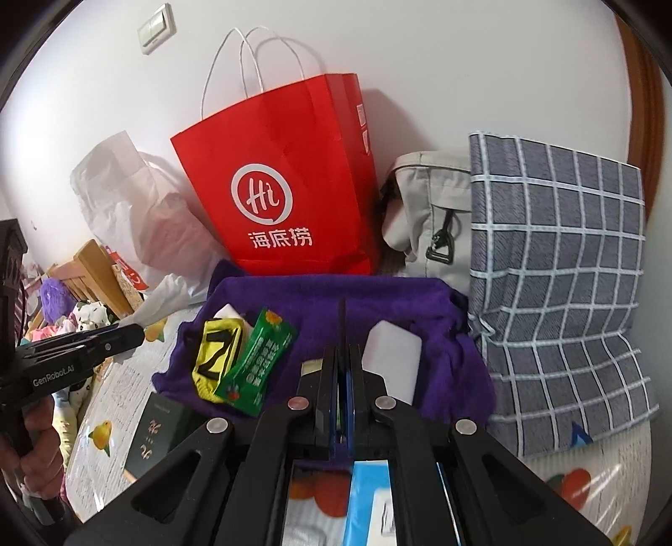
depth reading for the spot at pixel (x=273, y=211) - 30 cm
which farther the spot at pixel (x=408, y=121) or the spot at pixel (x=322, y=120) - The spot at pixel (x=408, y=121)
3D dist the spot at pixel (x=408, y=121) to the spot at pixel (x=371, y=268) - 21 cm
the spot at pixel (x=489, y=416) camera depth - 17 cm
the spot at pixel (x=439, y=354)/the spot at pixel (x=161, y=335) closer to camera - The spot at pixel (x=439, y=354)
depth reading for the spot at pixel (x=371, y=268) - 34 cm
